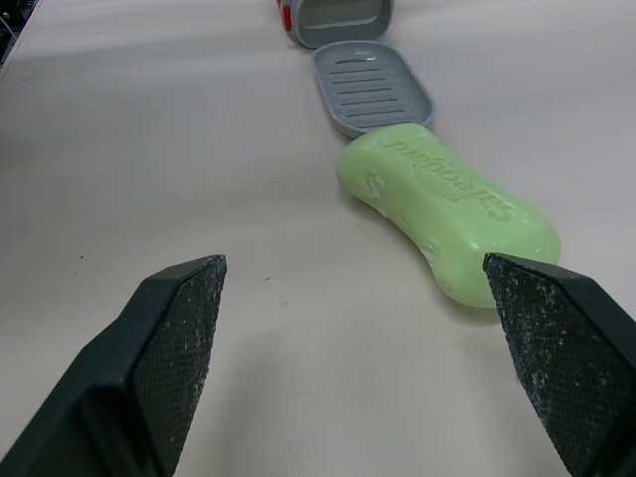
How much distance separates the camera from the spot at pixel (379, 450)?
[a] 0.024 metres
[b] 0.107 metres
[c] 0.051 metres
[b] 0.107 metres
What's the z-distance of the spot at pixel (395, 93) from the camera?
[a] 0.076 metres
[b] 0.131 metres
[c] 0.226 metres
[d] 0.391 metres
[c] 0.226 metres
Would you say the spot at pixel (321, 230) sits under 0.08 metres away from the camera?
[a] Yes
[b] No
[b] No
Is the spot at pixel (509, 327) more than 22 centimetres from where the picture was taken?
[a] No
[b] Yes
[a] No
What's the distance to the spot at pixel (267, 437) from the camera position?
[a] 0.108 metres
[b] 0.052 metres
[a] 0.108 metres
